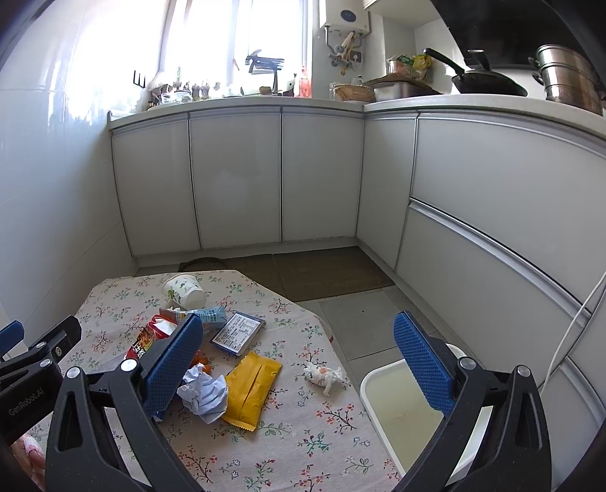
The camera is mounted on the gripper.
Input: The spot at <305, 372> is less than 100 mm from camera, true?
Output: nope
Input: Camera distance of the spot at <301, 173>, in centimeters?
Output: 103.0 cm
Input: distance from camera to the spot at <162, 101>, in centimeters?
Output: 110.3 cm
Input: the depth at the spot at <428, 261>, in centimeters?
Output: 70.6 cm
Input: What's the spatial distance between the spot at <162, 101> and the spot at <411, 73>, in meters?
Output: 1.568 m
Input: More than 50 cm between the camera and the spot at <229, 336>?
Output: nope
